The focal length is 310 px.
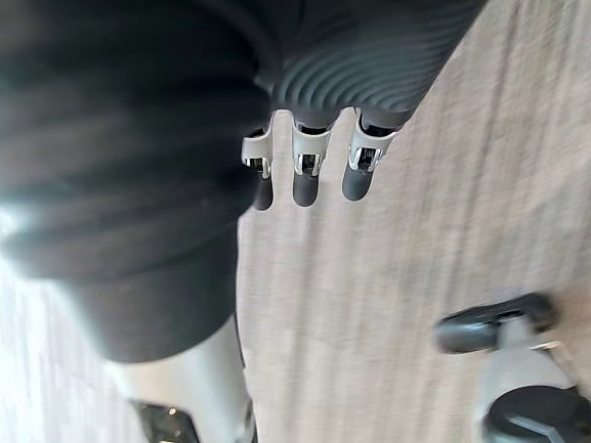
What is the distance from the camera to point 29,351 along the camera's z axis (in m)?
1.29

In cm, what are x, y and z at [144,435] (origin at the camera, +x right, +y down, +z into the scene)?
(-3.7, 5.3, 7.4)

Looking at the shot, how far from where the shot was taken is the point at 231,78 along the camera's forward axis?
0.05 meters

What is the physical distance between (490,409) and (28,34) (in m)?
0.40

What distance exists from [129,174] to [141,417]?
0.06 meters

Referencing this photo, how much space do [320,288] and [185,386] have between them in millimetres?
639

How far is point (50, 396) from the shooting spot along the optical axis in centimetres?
127.4

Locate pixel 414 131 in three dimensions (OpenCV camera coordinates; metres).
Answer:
(0.213, -0.161, 0.567)

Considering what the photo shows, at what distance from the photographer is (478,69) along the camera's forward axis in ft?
1.69

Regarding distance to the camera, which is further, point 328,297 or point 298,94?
point 328,297

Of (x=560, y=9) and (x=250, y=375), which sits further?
(x=250, y=375)

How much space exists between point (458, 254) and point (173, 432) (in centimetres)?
59.7

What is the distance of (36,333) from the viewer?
1235 millimetres

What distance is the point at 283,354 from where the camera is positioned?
75.6cm

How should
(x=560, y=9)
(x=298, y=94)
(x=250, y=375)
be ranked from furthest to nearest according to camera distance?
(x=250, y=375) → (x=560, y=9) → (x=298, y=94)

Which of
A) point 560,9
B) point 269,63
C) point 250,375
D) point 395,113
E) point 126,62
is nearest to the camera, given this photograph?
point 126,62

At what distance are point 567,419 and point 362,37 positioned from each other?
0.33 meters

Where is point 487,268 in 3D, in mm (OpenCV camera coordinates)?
(337, 84, 556)

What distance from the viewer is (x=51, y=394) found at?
4.156 feet

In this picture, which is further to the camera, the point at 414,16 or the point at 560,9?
the point at 560,9

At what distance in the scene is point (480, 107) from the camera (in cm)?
52.4

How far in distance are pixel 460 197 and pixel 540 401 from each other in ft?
1.16

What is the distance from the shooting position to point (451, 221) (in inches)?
22.32
